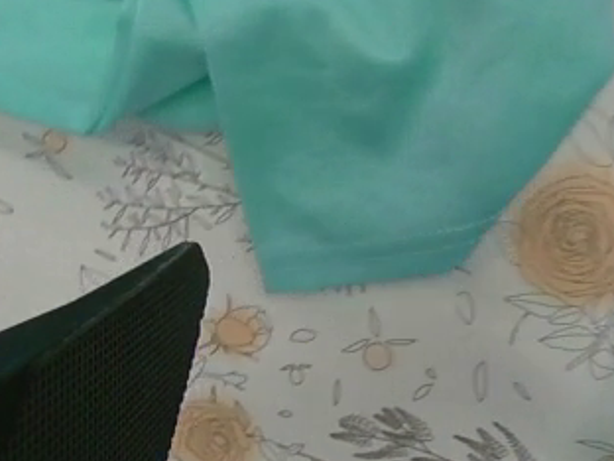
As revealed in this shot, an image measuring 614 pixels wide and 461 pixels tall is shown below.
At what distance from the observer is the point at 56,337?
10.2cm

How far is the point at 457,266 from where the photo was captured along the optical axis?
249 mm

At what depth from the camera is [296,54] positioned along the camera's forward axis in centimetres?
21.6

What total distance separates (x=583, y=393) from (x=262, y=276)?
111 mm

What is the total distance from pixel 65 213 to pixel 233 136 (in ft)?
0.254

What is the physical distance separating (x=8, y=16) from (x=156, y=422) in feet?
0.488

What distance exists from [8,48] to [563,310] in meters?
0.185

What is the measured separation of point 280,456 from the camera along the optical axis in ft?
0.889

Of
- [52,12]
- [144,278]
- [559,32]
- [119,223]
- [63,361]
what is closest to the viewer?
[63,361]

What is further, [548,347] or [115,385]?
[548,347]

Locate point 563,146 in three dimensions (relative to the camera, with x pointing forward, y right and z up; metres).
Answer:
(0.237, 0.082, 0.026)

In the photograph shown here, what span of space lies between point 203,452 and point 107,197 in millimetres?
92

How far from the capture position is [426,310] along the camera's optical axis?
25.3 cm

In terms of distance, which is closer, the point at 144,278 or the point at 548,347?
the point at 144,278

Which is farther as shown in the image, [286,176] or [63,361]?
[286,176]

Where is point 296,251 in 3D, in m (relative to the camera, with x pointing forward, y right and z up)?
(0.250, -0.003, -0.006)

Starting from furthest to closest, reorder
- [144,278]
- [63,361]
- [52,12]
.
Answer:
[52,12]
[144,278]
[63,361]

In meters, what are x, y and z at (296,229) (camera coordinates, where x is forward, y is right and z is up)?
(0.247, -0.003, 0.001)

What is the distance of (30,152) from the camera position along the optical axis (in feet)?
0.917

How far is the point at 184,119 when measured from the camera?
257mm

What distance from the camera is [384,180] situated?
23.3 centimetres

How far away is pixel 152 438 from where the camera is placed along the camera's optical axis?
0.129 m

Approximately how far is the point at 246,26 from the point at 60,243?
11.2 centimetres
